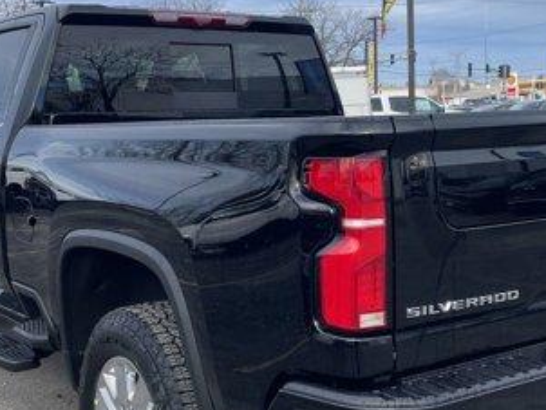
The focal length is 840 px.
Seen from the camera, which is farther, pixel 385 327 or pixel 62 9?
pixel 62 9

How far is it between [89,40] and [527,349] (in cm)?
248

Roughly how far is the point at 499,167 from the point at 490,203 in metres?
0.11

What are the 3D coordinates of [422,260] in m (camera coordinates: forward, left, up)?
(2.24, -0.39, -0.15)

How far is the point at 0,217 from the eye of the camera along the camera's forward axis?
383cm

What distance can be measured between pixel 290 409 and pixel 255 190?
594 millimetres

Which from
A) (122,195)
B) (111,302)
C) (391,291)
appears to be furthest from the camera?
(111,302)

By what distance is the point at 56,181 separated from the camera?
10.9 ft

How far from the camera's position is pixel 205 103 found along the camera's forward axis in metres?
4.24

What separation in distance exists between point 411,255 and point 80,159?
150 centimetres

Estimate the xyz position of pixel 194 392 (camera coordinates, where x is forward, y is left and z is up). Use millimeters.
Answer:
(2643, 244, -581)

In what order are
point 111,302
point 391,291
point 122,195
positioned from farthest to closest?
point 111,302 > point 122,195 > point 391,291

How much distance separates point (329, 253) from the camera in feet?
7.18

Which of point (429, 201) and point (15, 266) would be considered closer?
point (429, 201)

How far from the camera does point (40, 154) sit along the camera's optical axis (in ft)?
11.4

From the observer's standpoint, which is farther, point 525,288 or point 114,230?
point 114,230

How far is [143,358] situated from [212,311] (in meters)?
0.42

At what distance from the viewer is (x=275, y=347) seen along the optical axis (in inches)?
91.0

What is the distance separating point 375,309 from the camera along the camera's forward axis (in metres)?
2.19

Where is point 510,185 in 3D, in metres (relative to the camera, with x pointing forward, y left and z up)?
(2.37, -0.67, 0.06)

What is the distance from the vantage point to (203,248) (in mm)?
2468

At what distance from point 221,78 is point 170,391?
206cm

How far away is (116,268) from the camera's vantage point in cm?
327
